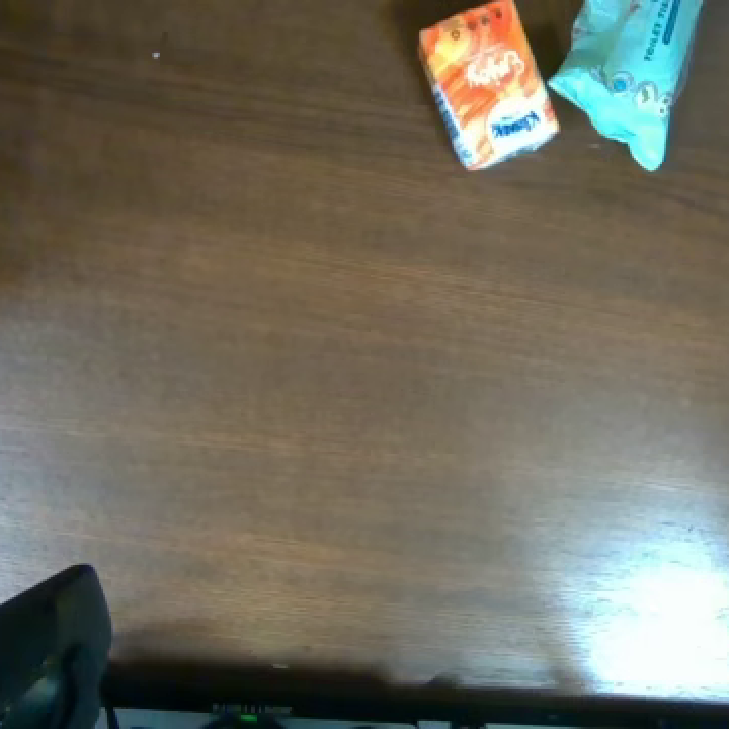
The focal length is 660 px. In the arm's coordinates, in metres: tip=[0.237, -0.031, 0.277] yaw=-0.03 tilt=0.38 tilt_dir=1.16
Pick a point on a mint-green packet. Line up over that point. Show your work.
Mint-green packet: at (622, 73)
Spot straight below the gripper: (361, 373)
Gap right in the picture ≈ 0.133 m
Gap up in the picture ≈ 0.160 m
Picture right, in the arm's axes = (cos(yaw), sin(yaw)) = (cos(-0.03), sin(-0.03)) = (1.000, -0.030)
Picture up, in the arm's axes = (-sin(yaw), cos(yaw)) = (0.030, 1.000)
Move = gap right × picture right + gap up × picture up = 0.133 × (1.000, -0.030) + 0.160 × (0.030, 1.000) = (0.138, 0.156) m
New position = tip + move = (0.237, -0.031) + (0.138, 0.156) = (0.375, 0.125) m
Distance to move = √(0.138² + 0.156²) = 0.208 m
Lined up already (within 0.02 m)? 0.208 ≥ 0.02, so no
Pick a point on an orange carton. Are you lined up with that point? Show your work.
Orange carton: at (472, 49)
Spot straight below the gripper: (361, 373)
Gap right in the picture ≈ 0.057 m
Gap up in the picture ≈ 0.173 m
Picture right, in the arm's axes = (cos(yaw), sin(yaw)) = (cos(-0.03), sin(-0.03)) = (1.000, -0.030)
Picture up, in the arm's axes = (-sin(yaw), cos(yaw)) = (0.030, 1.000)
Move = gap right × picture right + gap up × picture up = 0.057 × (1.000, -0.030) + 0.173 × (0.030, 1.000) = (0.062, 0.171) m
New position = tip + move = (0.237, -0.031) + (0.062, 0.171) = (0.299, 0.140) m
Distance to move = √(0.062² + 0.171²) = 0.182 m
Lined up (within 0.02 m)? 0.182 ≥ 0.02, so no
